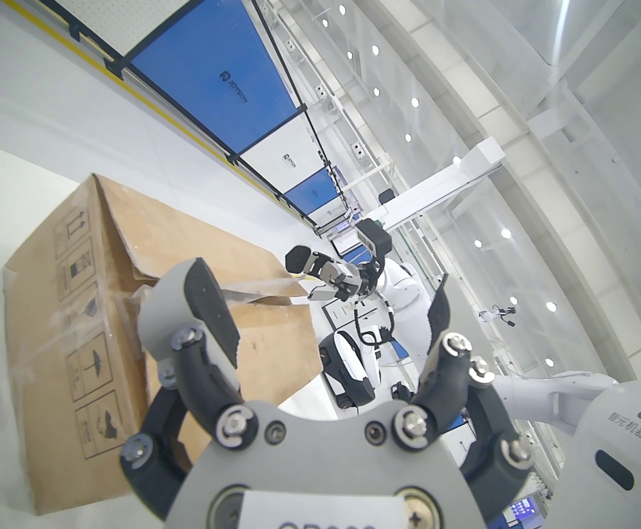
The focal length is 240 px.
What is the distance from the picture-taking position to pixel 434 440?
0.057 meters

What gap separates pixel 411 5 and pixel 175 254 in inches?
275.56

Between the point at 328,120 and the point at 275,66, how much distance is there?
409.5 centimetres

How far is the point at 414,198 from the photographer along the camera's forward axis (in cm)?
527.3

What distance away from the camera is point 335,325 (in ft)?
10.200

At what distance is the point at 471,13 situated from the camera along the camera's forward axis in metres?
3.781

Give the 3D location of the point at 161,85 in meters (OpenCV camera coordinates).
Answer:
(-1.318, -1.443, 1.816)

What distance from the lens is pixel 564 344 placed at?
15.294ft

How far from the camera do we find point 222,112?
224.4 cm

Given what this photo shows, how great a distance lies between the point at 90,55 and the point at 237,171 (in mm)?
1565

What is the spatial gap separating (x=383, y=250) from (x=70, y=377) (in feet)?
1.208

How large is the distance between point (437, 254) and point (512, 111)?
140.67 inches

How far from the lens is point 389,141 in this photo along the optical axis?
20.240 ft

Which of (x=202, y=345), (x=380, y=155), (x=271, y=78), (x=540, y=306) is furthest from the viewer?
(x=380, y=155)

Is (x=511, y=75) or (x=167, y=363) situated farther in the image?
(x=511, y=75)

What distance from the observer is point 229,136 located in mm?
2502

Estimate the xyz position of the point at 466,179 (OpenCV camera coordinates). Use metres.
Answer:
(2.963, -1.785, 4.899)

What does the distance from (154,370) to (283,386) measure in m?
0.162

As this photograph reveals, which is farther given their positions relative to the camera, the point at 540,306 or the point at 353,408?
the point at 540,306

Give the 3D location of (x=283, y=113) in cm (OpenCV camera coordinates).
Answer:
(-45.3, -165.1, 255.3)

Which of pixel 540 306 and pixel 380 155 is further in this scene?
pixel 380 155

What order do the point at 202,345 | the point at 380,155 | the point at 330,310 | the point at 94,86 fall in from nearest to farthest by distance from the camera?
the point at 202,345 < the point at 94,86 < the point at 330,310 < the point at 380,155

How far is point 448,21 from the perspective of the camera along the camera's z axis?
425.0 cm
